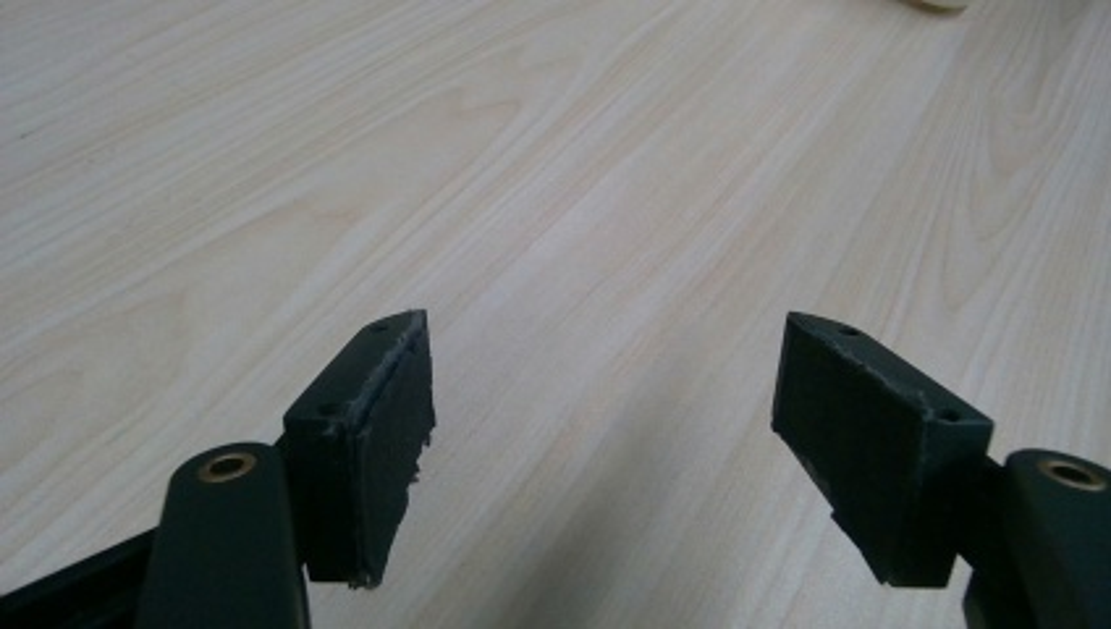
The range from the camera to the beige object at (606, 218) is 19cm.
